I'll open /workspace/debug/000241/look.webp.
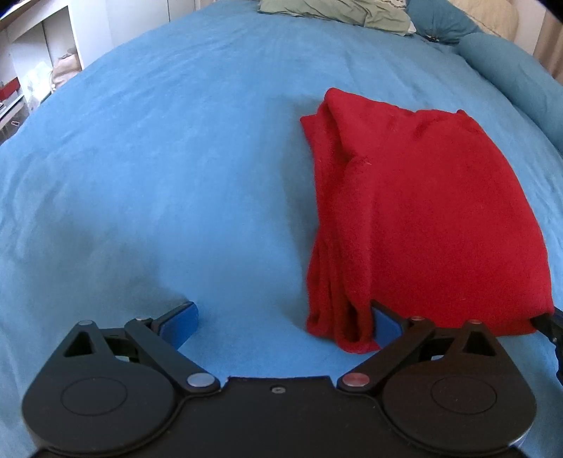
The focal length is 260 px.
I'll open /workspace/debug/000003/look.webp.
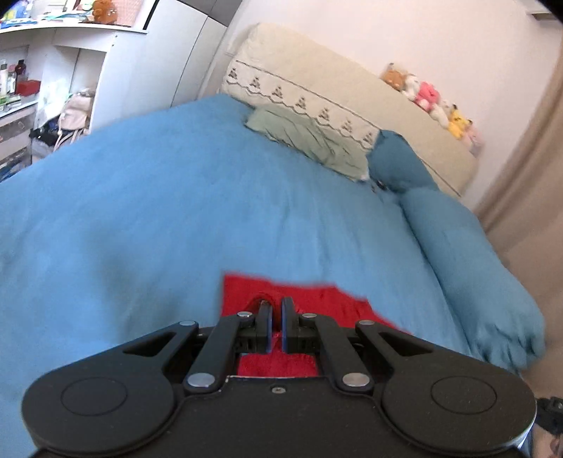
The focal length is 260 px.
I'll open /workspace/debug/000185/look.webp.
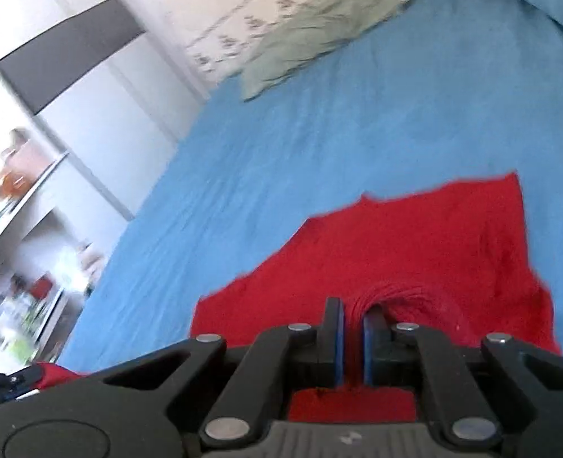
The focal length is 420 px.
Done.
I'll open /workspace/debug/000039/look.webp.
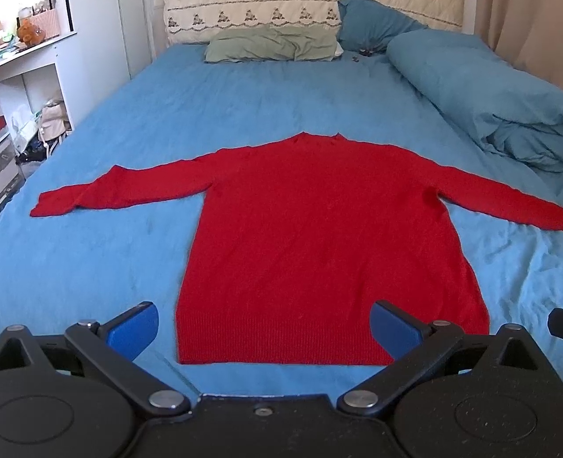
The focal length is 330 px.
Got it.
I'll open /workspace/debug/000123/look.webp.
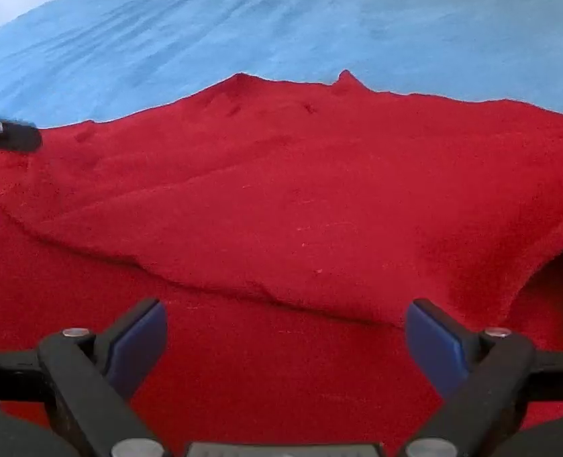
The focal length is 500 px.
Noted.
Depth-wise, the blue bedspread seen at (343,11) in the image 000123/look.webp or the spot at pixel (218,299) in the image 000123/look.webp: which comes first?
The spot at pixel (218,299) in the image 000123/look.webp.
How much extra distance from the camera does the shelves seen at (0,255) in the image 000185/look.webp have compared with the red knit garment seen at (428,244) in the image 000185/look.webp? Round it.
91 centimeters.
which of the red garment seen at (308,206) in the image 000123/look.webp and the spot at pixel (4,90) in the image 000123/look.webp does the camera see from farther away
The spot at pixel (4,90) in the image 000123/look.webp.
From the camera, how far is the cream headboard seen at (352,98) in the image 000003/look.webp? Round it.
139 centimeters.
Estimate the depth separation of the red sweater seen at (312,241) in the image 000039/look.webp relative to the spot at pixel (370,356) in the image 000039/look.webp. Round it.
15 centimeters.
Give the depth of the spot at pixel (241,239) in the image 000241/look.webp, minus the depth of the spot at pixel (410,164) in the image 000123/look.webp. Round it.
-7 centimeters.
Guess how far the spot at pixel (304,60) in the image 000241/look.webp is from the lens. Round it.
40 centimeters.
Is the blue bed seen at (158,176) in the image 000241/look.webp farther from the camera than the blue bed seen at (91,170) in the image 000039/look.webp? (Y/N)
N.
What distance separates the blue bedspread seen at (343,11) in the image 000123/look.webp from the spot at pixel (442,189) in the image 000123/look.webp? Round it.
40 centimeters.
